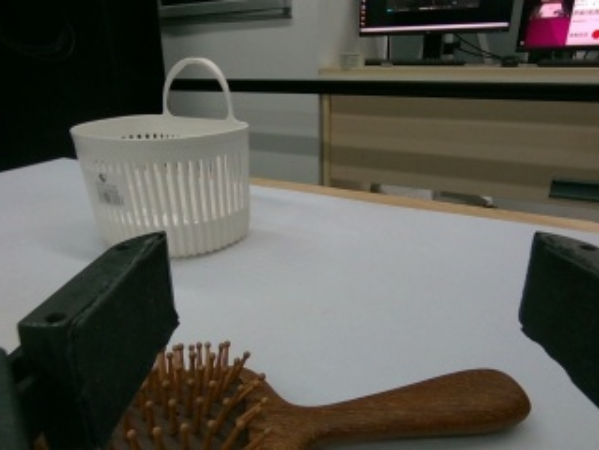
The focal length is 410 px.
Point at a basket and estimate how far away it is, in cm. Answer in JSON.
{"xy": [165, 165], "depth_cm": 30.8}
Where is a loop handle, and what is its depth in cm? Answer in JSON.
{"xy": [201, 60], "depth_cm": 37.2}
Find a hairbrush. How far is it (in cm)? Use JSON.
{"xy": [206, 405], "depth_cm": 17.4}
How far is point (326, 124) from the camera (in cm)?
157.1
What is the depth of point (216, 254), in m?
0.351
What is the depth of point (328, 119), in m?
1.560
